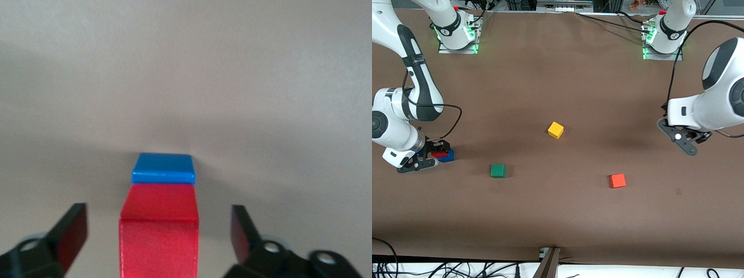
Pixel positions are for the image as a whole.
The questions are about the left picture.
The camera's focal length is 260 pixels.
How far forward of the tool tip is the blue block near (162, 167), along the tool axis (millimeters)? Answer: 48 mm forward.
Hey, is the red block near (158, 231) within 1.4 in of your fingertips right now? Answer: Yes.
